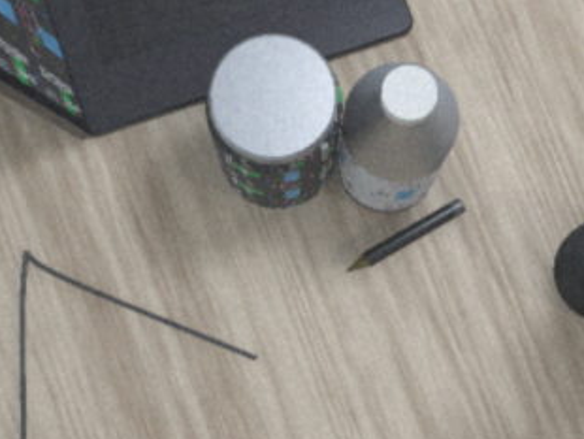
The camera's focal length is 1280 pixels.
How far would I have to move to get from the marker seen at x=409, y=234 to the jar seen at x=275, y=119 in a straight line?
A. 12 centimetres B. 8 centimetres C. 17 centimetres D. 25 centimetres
C.
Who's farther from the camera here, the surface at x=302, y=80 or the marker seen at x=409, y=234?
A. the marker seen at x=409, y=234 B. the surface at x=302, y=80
A.
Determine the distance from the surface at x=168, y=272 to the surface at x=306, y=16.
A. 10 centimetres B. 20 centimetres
B.
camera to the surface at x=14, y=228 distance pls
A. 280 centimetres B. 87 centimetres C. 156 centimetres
B.
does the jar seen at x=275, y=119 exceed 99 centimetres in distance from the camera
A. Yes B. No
B.
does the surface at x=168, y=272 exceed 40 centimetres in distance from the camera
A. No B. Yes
B.
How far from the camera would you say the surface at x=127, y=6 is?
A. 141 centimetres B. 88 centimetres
B.
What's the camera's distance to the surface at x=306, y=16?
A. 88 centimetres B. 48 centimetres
A.
